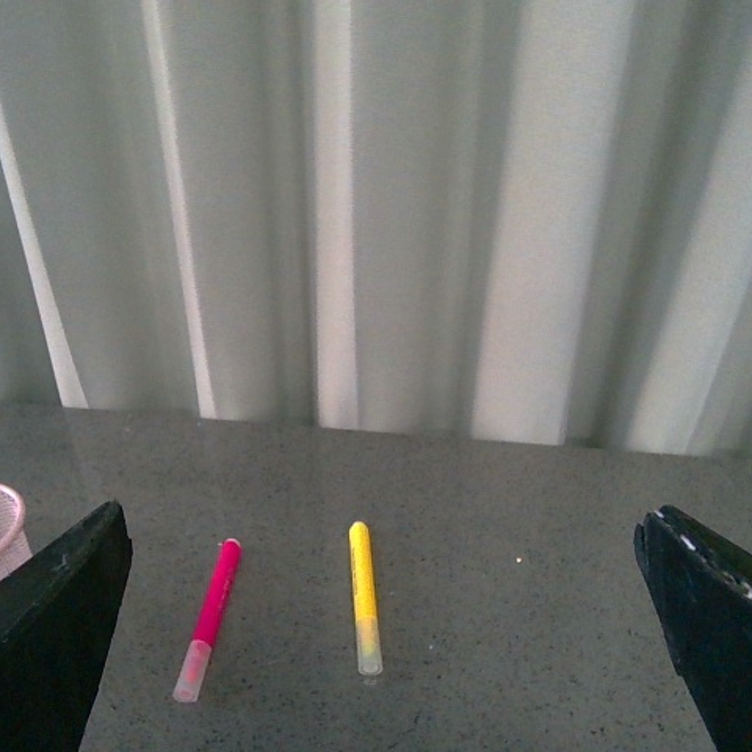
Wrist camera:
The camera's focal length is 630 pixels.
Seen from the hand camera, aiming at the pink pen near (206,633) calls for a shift down.
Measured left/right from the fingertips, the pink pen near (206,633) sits 8.9 cm to the left.
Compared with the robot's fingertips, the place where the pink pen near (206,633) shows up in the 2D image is lower.
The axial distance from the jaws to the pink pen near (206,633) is 20.5 cm.
